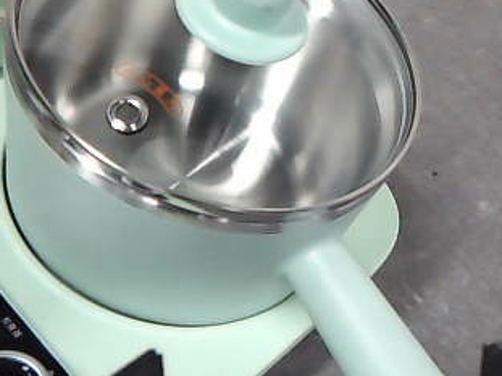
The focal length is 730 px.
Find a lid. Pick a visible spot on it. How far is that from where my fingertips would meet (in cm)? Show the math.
Where the fingertips would meet: pixel (327, 372), depth ≈ 12.3 cm
Lid: pixel (260, 107), depth ≈ 31.6 cm
Forward = object depth − fingertip depth = 31.6 − 12.3 = 19.3 cm
Right of the fingertips ≈ -2.7 cm
Down from the fingertips ≈ -6.9 cm
Distance = √(forward² + right² + down²) = √(19.3² + (-2.7)² + (-6.9)²) = 20.7 cm
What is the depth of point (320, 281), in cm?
27.0
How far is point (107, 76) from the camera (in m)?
0.301
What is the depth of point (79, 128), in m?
0.290
